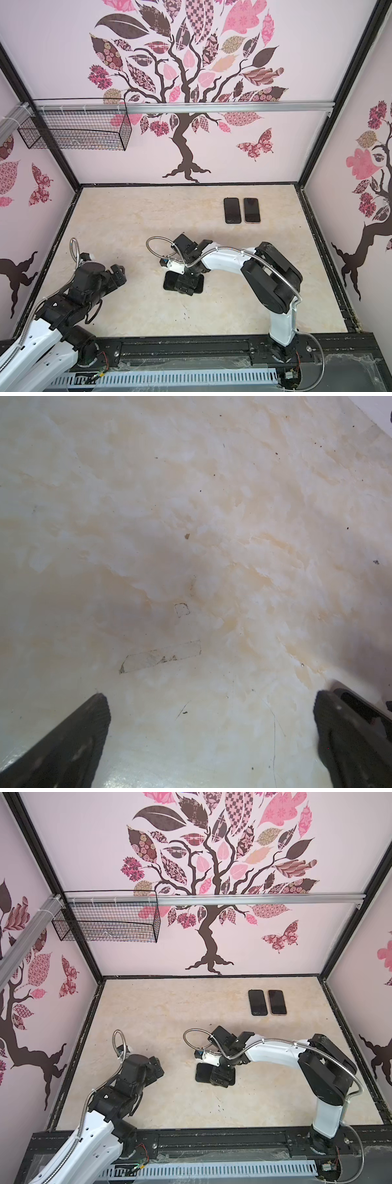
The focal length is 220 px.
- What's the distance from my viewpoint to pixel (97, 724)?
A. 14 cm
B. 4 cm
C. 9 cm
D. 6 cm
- C. 9 cm
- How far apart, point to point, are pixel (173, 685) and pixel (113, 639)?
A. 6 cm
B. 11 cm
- A. 6 cm
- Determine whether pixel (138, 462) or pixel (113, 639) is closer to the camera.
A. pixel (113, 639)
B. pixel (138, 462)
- A. pixel (113, 639)
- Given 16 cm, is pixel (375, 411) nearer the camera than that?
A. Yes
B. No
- B. No
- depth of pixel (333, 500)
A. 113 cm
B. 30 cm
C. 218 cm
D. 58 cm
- B. 30 cm
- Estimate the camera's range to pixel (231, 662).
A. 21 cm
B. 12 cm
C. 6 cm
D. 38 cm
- A. 21 cm
